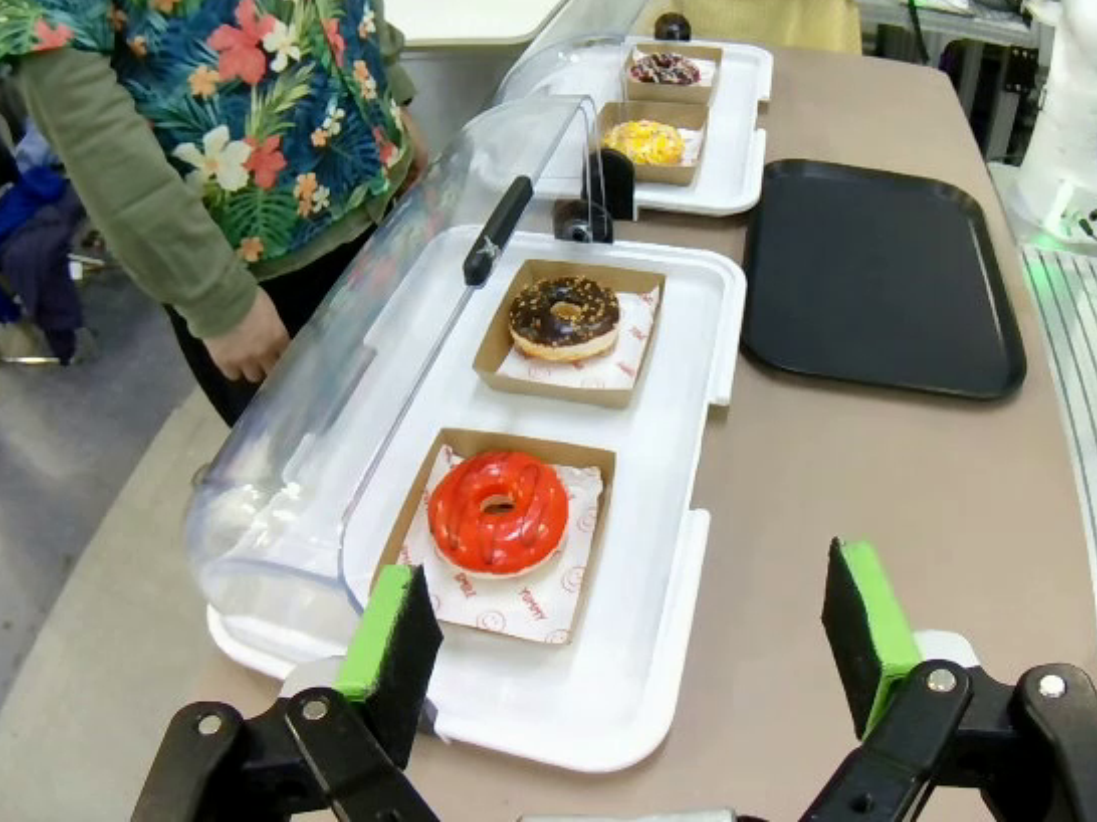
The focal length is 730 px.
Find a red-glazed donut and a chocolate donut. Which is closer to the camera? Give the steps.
Red-glazed donut: at (499, 511), depth ≈ 47.0 cm
Chocolate donut: at (565, 318), depth ≈ 60.0 cm
Compare the depths: 47.0 < 60.0
Closer: red-glazed donut
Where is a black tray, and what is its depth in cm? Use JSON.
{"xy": [874, 278], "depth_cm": 65.7}
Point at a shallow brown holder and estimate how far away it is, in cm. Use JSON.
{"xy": [623, 280], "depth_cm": 64.4}
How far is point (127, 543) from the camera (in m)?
1.474
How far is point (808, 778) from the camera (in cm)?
35.3
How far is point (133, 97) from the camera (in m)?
0.545
